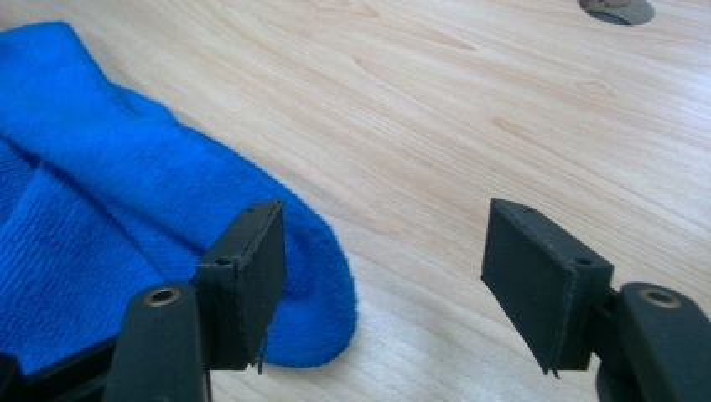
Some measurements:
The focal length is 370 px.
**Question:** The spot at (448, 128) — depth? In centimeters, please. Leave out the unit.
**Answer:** 19.2

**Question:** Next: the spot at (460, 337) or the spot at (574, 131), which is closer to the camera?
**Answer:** spot at (460, 337)

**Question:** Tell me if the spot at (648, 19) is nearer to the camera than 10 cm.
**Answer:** no

